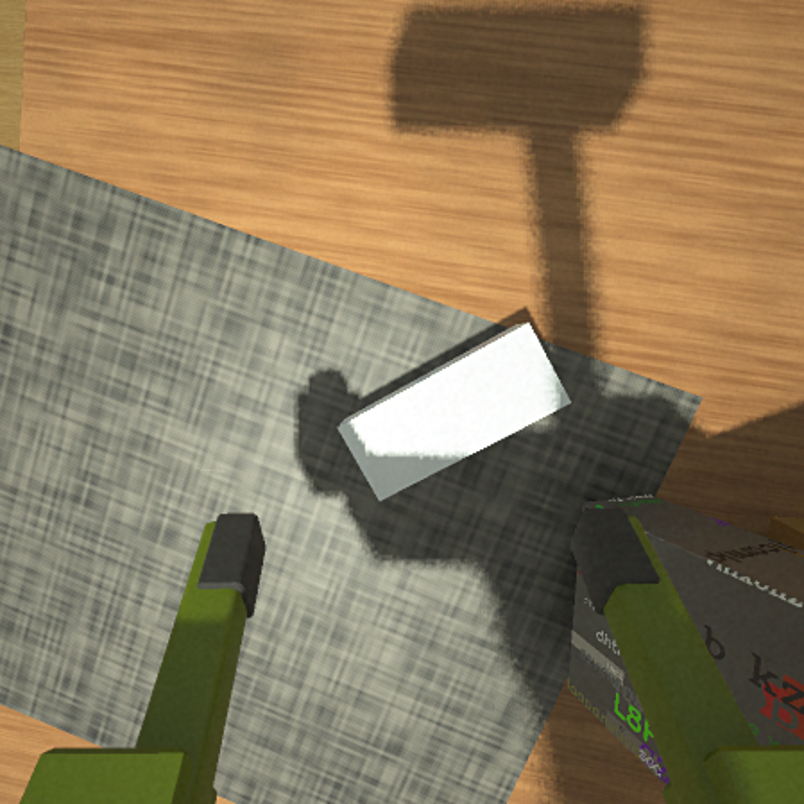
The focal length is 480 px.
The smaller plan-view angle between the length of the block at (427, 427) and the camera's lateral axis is 29°.
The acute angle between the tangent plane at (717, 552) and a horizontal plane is 90°.
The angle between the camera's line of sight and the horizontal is 82°.
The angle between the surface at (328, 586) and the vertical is 90°.
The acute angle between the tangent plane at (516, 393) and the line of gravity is 90°.
